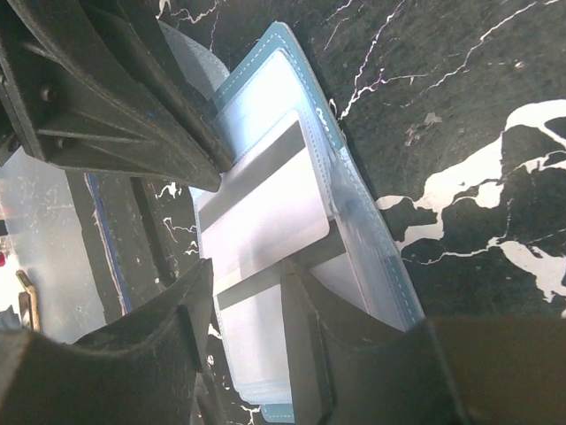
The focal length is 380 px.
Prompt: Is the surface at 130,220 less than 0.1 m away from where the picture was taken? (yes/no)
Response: No

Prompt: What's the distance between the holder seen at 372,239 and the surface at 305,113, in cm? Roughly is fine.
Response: 5 cm

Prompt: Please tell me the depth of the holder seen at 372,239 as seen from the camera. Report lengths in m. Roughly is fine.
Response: That's 0.14 m.

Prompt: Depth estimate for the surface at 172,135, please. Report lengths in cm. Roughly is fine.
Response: Maybe 15 cm.

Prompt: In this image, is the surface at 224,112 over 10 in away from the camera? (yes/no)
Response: No

